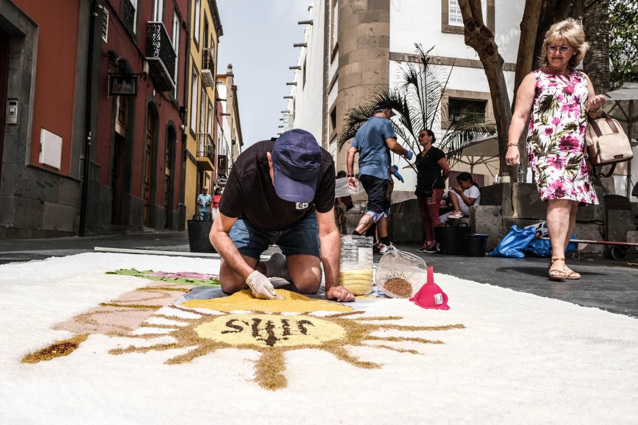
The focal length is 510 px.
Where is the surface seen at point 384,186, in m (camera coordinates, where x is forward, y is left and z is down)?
(5.69, -0.73, -0.29)

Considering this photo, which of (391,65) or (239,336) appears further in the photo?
(391,65)

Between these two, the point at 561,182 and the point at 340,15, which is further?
the point at 340,15

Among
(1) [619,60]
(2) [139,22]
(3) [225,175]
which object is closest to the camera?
(2) [139,22]

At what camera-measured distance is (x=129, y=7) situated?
34.1 ft

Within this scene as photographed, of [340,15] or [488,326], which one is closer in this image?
[488,326]

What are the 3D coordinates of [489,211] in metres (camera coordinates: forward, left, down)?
(7.10, -2.38, -0.02)

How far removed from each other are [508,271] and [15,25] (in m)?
6.22

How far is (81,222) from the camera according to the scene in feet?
26.0

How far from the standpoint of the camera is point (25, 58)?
252 inches

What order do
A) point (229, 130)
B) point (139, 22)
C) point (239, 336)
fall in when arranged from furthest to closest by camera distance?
point (229, 130), point (139, 22), point (239, 336)

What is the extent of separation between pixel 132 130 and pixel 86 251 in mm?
6347

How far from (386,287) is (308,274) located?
44cm

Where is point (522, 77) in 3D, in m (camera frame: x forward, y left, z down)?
(7.21, -2.89, -1.92)

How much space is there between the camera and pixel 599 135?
370cm

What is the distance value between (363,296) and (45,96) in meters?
6.05

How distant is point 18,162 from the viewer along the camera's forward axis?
20.7 ft

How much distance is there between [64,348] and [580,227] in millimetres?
7098

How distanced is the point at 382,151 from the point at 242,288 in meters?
3.39

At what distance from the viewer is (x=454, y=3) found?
1249 cm

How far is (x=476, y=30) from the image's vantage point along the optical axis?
6.97 m

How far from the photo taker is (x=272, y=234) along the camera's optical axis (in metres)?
3.03

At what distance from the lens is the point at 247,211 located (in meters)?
2.74
